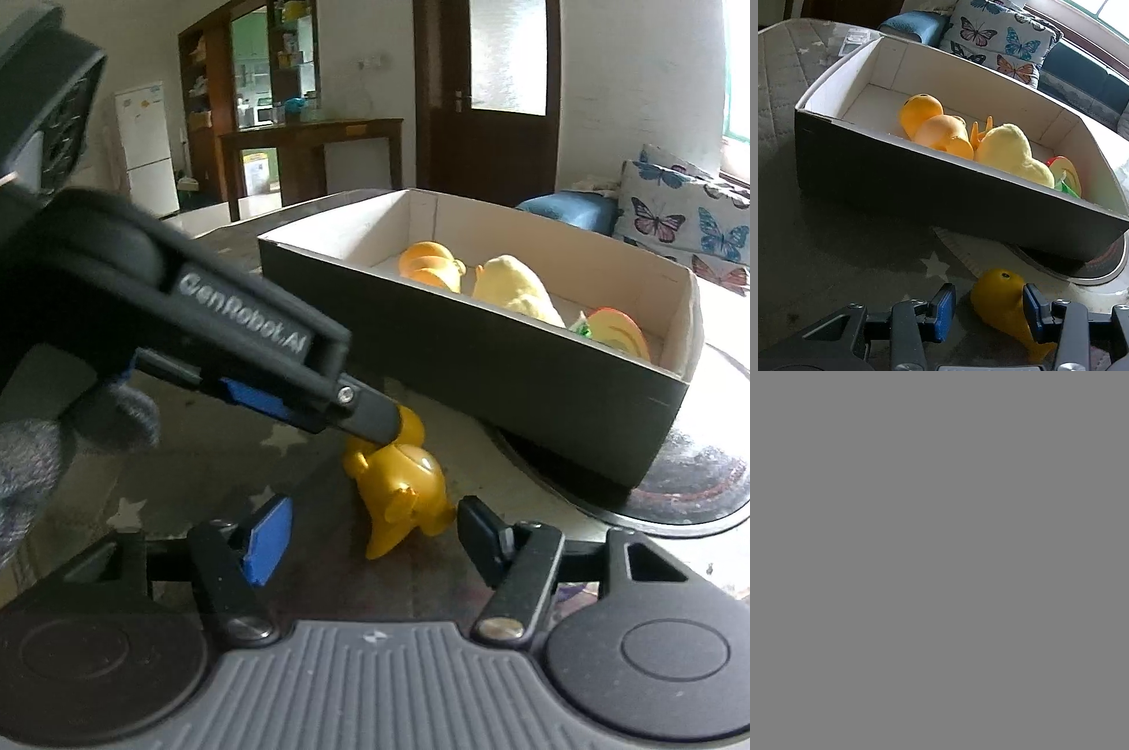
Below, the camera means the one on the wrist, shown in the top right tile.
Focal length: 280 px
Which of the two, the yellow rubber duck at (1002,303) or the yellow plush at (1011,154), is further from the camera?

the yellow plush

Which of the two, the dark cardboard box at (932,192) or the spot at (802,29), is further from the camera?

the spot at (802,29)

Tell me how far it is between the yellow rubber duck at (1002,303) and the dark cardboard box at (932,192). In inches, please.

3.4 inches

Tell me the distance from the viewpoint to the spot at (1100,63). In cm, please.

161.3 centimeters

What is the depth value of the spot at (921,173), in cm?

17.8 centimeters

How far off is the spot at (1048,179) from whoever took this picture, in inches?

8.7 inches

